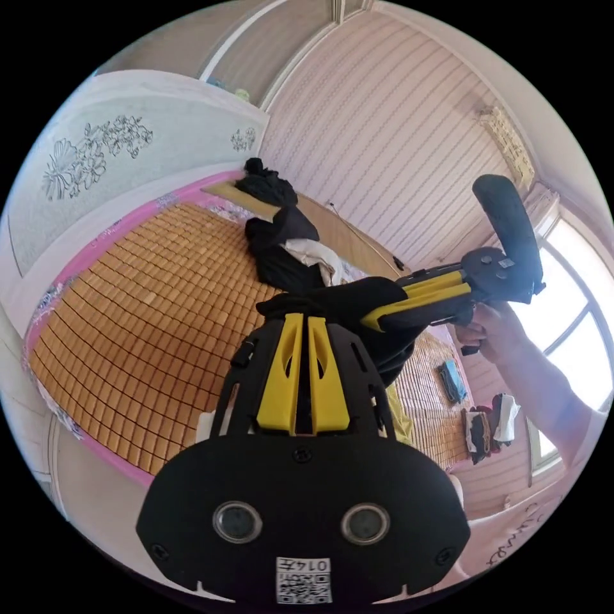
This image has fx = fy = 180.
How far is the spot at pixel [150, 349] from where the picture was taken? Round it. 0.29 meters.
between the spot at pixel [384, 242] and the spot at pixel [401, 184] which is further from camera The spot at pixel [384, 242].
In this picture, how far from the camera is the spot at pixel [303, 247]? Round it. 0.65 meters.
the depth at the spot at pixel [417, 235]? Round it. 1.74 meters.
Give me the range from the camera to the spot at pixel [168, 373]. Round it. 0.29 meters.
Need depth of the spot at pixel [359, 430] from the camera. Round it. 0.06 meters.
